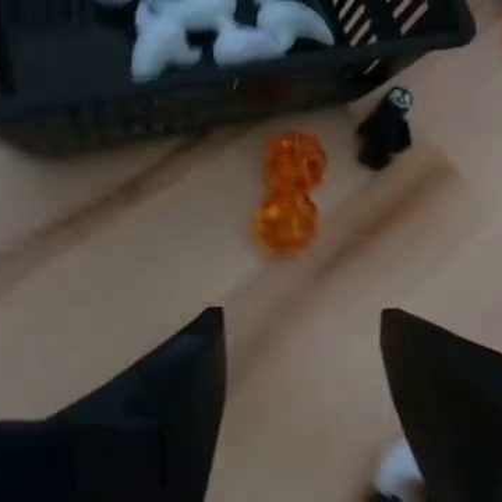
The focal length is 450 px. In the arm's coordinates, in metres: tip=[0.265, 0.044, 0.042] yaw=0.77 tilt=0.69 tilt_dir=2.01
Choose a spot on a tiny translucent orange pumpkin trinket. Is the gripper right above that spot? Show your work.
Tiny translucent orange pumpkin trinket: pixel (286, 223)
Spot straight below the gripper: (266, 351)
Offset right in the picture ≈ 0.005 m
Offset up in the picture ≈ 0.043 m
Picture right, in the arm's axes = (cos(yaw), sin(yaw)) = (cos(0.77), sin(0.77)) = (0.718, 0.696)
Picture up, in the arm's axes = (-sin(yaw), cos(yaw)) = (-0.696, 0.718)
Move = offset right · picture right + offset up · picture up = 0.005 · (0.718, 0.696) + 0.043 · (-0.696, 0.718) = (-0.026, 0.034) m
New position = tip + move = (0.265, 0.044) + (-0.026, 0.034) = (0.239, 0.078) m
Length of the move = √((-0.026)² + 0.034²) = 0.043 m
Lined up (within 0.02 m)? 0.043 ≥ 0.02, so no
